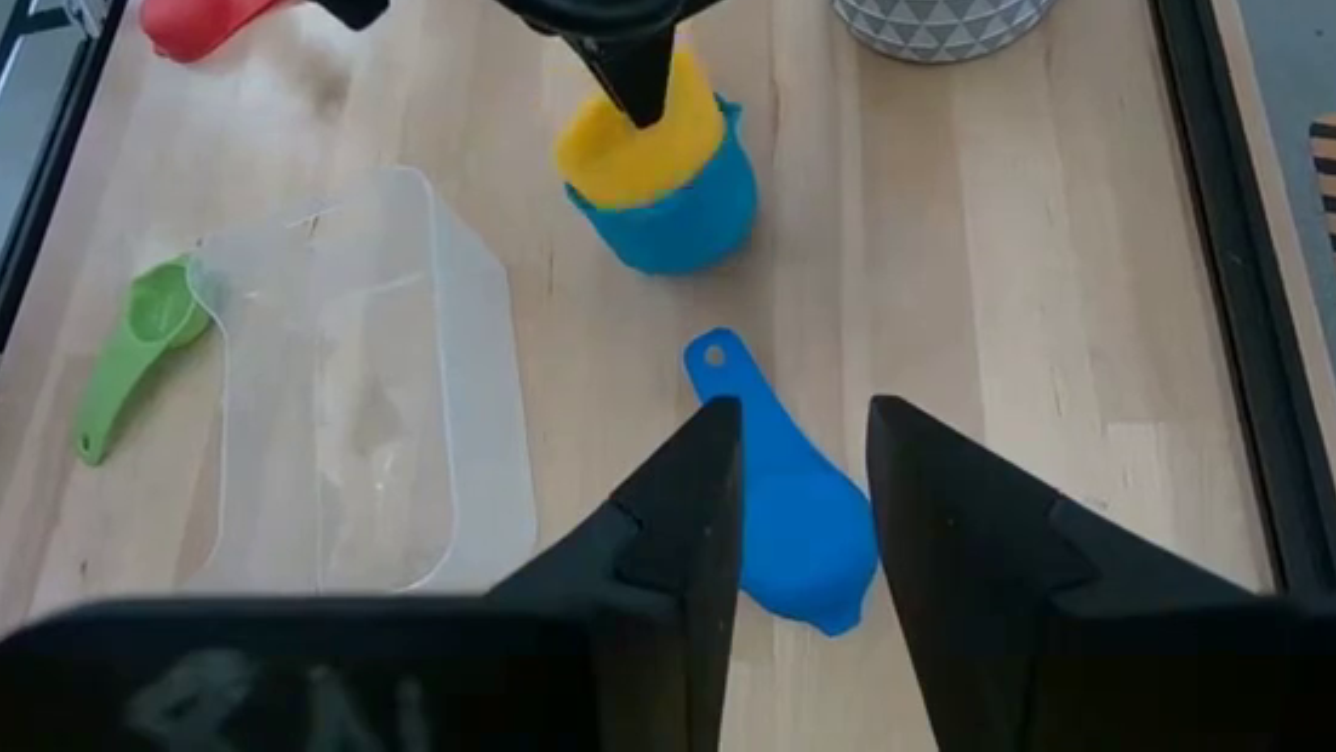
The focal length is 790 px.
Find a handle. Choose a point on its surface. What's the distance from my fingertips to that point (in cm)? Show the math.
Where the fingertips would meet: at (806, 446), depth ≈ 10.9 cm
Handle: at (127, 360), depth ≈ 45.5 cm
Ahead = object depth − fingertip depth = 45.5 − 10.9 = 34.6 cm
Right of the fingertips ≈ -36.5 cm
Down from the fingertips ≈ 0.9 cm
Total distance = √(ahead² + right² + down²) = √(34.6² + (-36.5)² + 0.9²) = 50.3 cm
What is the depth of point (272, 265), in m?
0.475
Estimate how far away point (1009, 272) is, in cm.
35.9
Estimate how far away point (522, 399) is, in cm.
39.9
